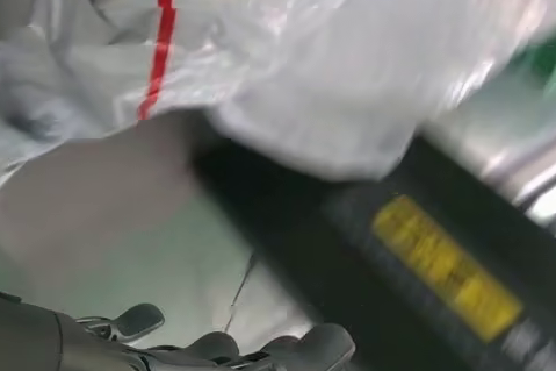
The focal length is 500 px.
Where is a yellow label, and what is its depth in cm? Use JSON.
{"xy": [408, 230], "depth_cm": 29.1}
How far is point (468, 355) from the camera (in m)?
0.245
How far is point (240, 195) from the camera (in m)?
0.340
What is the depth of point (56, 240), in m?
0.349
